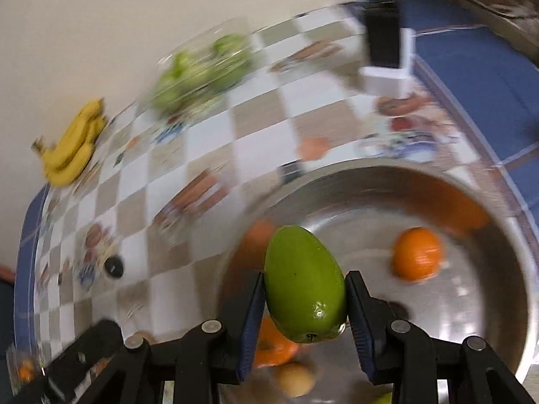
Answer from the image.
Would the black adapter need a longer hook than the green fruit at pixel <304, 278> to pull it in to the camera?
Yes.

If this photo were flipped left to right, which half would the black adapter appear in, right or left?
Left.

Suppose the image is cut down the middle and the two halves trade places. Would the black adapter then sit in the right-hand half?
No.

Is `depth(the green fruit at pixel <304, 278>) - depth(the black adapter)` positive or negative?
Negative.

